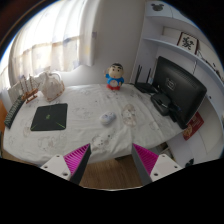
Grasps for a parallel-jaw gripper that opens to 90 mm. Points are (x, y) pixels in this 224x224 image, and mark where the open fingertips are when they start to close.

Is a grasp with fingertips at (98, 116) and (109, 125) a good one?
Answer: Yes

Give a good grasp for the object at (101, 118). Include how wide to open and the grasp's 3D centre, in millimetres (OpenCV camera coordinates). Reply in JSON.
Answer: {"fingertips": [[99, 117], [110, 123]], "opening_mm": 72, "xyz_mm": [-39, 47, 475]}

